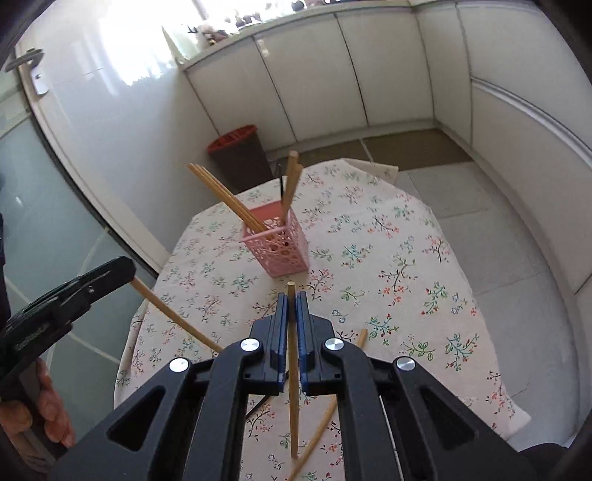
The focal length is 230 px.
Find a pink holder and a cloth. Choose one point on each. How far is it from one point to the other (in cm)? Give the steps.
Pink holder: pixel (280, 249), depth ≈ 33.7 cm
Cloth: pixel (385, 273), depth ≈ 31.7 cm
Gap in the image plane ≈ 15.9 cm
Depth gap = 33.7 - 31.7 = 2.0 cm
Straight-line distance = √(gap in the image plane² + depth gap²) = √(15.9² + 2.0²) = 16.0 cm
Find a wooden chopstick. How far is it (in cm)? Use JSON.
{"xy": [319, 431], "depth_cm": 20.0}
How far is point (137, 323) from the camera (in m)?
0.406
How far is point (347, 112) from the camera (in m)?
1.026
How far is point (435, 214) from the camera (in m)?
0.666
